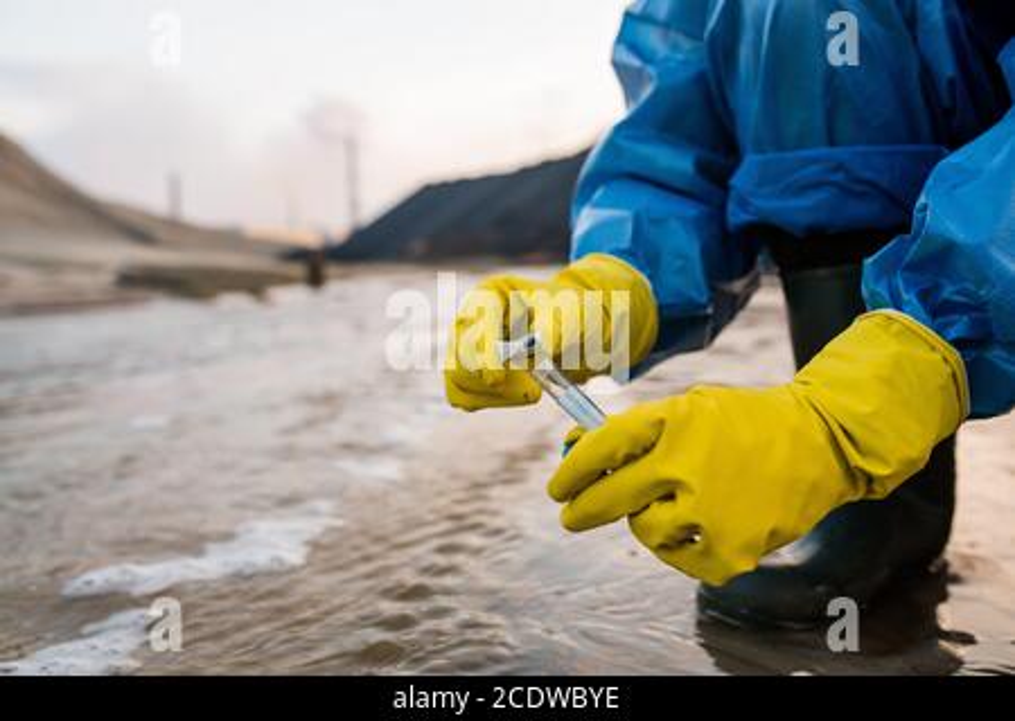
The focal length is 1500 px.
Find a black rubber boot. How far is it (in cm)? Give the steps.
Location: (851, 526)
Edges: (824, 620), (855, 264)
Apparent span = √((855 - 824)² + (620 - 264)²) = 357 px
True span ≈ 29.1 cm
Distance from the camera = focal length × true span / apparent span = 1500 × 29.1 / 357 = 122.3 cm
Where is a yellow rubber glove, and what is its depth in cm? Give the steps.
Location: (770, 451)
Edges: (567, 523), (964, 375)
Apparent span = √((964 - 567)² + (523 - 375)²) = 424 px
True span ≈ 26.6 cm
Distance from the camera = focal length × true span / apparent span = 1500 × 26.6 / 424 = 94.1 cm
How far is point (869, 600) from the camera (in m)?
1.218
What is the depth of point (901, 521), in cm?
122.8
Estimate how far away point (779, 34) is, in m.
1.202
